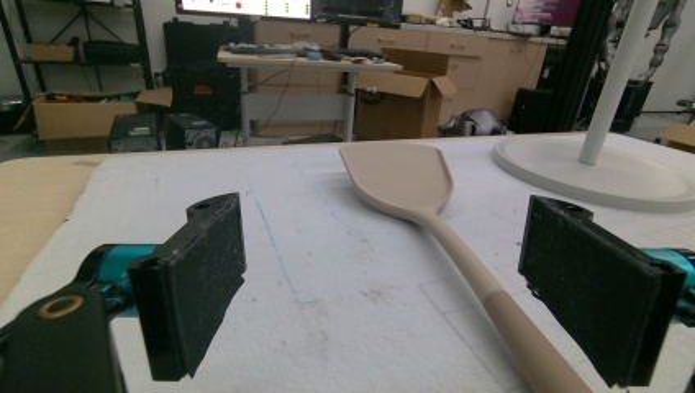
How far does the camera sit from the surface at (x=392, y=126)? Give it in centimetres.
~244.2 cm.
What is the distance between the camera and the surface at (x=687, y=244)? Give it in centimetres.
~28.0 cm.
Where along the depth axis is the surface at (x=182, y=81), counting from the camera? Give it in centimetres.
~247.9 cm.
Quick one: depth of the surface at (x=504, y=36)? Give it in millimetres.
~2905 mm.
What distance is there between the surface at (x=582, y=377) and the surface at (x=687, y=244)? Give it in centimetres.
~20.7 cm.
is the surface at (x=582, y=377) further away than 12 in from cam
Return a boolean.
False
